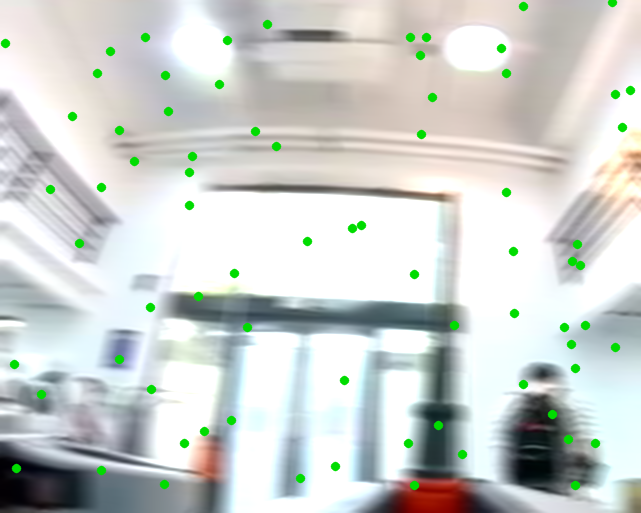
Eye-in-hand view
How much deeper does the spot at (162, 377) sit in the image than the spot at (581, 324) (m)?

1.14m.

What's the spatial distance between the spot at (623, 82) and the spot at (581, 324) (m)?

2.70m.

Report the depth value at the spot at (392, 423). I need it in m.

3.40m.

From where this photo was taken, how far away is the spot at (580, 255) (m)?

3.29m.

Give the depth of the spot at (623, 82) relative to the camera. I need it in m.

2.60m.

